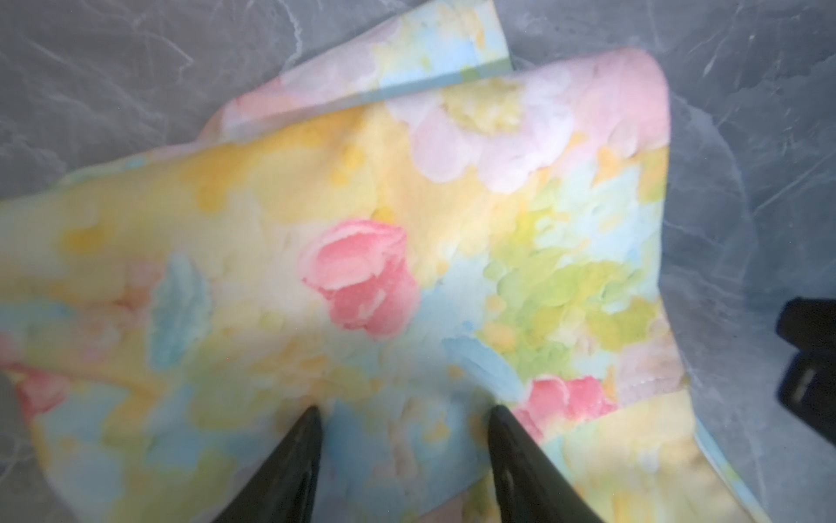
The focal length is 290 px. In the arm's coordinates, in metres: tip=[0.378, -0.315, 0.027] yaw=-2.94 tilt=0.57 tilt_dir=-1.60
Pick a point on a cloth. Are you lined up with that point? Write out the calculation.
Cloth: at (396, 262)
Spot straight below the gripper: (409, 422)
Error right in the picture ≈ -0.005 m
Error up in the picture ≈ 0.048 m
Picture right, in the arm's axes = (cos(yaw), sin(yaw)) = (cos(-2.94), sin(-2.94)) = (-0.980, -0.200)
Picture up, in the arm's axes = (-sin(yaw), cos(yaw)) = (0.200, -0.980)
Move = error right × picture right + error up × picture up = -0.005 × (-0.980, -0.200) + 0.048 × (0.200, -0.980) = (0.015, -0.046) m
New position = tip + move = (0.378, -0.315) + (0.015, -0.046) = (0.393, -0.361) m
Length of the move = √(0.015² + (-0.046)²) = 0.048 m
Lined up (within 0.02 m)? 0.048 ≥ 0.02, so no
